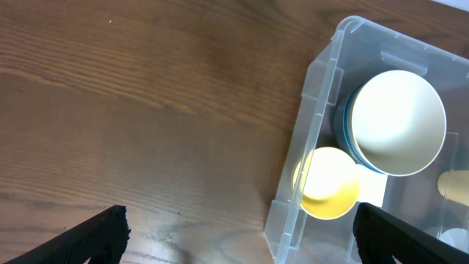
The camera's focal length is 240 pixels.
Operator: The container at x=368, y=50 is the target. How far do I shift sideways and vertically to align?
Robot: right 21.9 centimetres and up 2.3 centimetres
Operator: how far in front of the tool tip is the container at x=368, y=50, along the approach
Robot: 33.6 centimetres
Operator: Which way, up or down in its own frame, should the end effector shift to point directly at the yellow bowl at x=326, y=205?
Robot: down
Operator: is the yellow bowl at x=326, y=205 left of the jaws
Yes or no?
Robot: no
